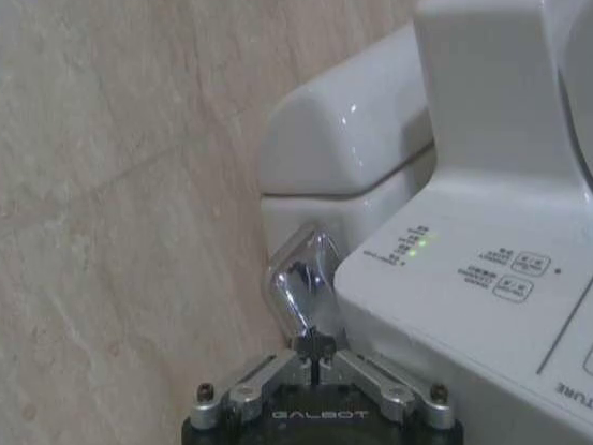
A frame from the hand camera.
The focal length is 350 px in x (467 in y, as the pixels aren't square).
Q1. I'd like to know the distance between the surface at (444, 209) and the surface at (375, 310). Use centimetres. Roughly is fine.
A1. approx. 7 cm

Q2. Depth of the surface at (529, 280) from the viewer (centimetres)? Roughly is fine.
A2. approx. 15 cm

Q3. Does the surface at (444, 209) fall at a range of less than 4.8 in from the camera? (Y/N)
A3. N

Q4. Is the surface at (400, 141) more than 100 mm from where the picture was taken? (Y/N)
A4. Y

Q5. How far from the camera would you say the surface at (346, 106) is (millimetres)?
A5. approx. 272 mm

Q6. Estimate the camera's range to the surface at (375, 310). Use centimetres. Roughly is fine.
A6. approx. 18 cm

